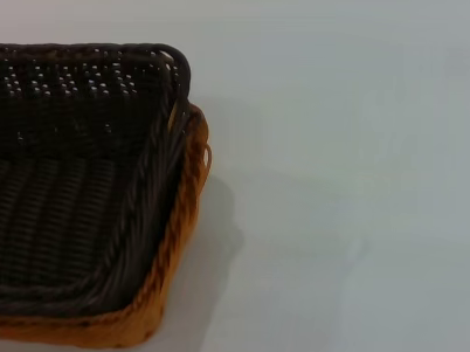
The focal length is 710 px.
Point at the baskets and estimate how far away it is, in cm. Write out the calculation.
Location: (68, 199)
Edge pixels: (87, 45), (87, 347)
Span in pixels = 347 - 45 = 302 px
True span ≈ 21.5 cm
Depth = focal length * true span / span in pixels = 710 * 21.5 / 302 = 50.5 cm
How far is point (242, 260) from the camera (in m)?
0.540
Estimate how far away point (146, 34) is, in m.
0.673
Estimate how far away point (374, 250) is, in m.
0.543
